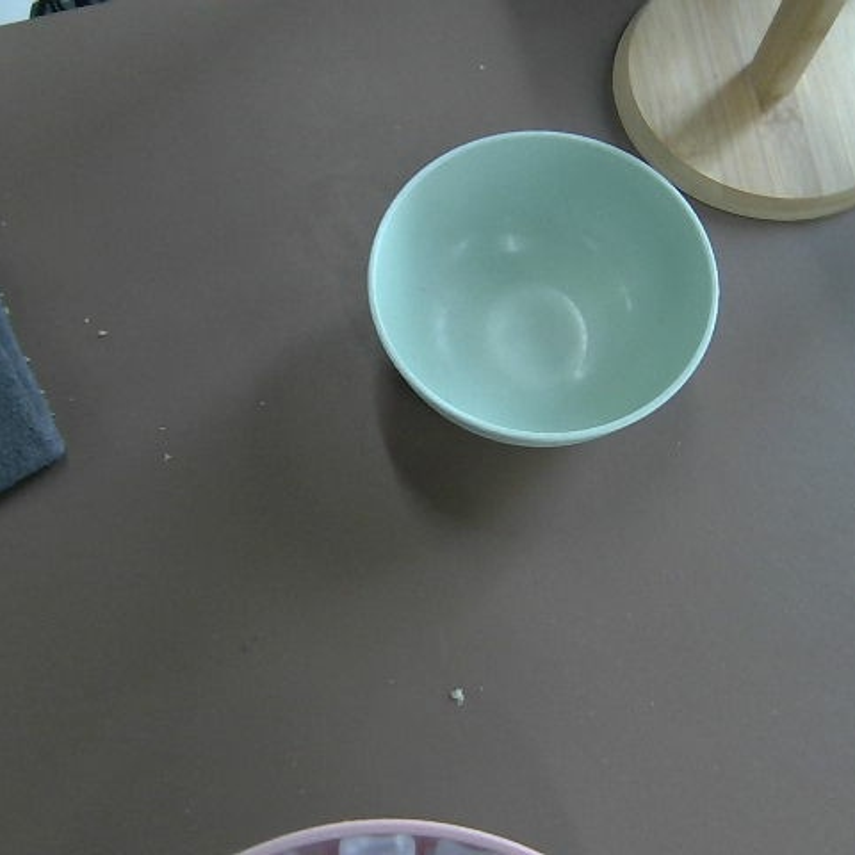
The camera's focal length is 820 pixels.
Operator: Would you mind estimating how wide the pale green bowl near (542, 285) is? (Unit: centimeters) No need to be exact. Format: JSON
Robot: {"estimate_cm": 13}
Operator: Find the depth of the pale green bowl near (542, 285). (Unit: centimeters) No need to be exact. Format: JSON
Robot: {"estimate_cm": 36}
